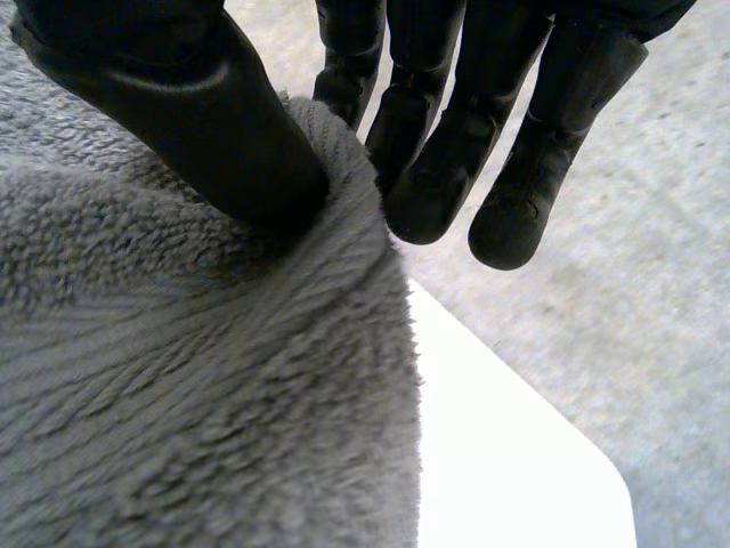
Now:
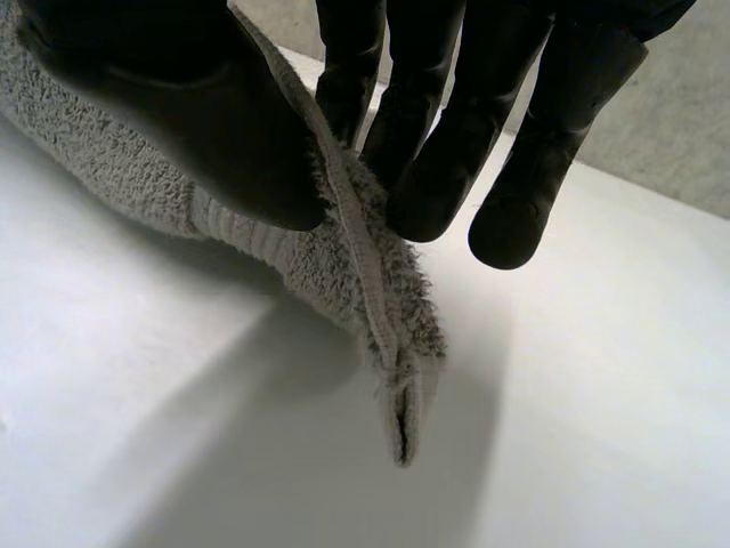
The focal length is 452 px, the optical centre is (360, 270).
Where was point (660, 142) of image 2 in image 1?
[570, 371]
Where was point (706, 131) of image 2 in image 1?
[607, 379]
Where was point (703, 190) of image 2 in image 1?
[593, 425]
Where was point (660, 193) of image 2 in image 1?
[559, 413]
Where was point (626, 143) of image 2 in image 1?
[542, 361]
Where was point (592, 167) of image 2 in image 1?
[506, 372]
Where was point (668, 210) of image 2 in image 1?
[555, 439]
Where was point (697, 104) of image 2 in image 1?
[606, 354]
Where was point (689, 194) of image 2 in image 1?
[582, 424]
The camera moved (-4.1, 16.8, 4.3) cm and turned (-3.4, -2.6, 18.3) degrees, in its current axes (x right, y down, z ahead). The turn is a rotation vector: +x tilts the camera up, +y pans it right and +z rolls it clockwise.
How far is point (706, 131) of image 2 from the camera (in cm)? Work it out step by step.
Same point in image 1: (607, 379)
Lens distortion: small
Corrected for the turn = (607, 379) rotated by (3.4, 2.6, -18.3) degrees = (650, 266)
Parallax in y = 266 - 131 = 135 px
Pixels from centre = 266 - 270 = -4 px
Depth = (focal length * move down - pixels from centre * move ahead) / parallax = (452 * 16.8 - (-4) * 4.3) / 135 = (7593.6 - (-17.2)) / 135 = 7610.8 / 135 = 56.4 cm
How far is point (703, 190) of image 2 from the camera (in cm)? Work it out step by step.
Same point in image 1: (593, 425)
Lens distortion: small
Corrected for the turn = (593, 425) rotated by (3.4, 2.6, -18.3) degrees = (649, 315)
Parallax in y = 315 - 190 = 125 px
Pixels from centre = 315 - 270 = 45 px
Depth = (focal length * move down - pixels from centre * move ahead) / parallax = (452 * 16.8 - 45 * 4.3) / 125 = (7593.6 - 193.5) / 125 = 7400.1 / 125 = 59.2 cm
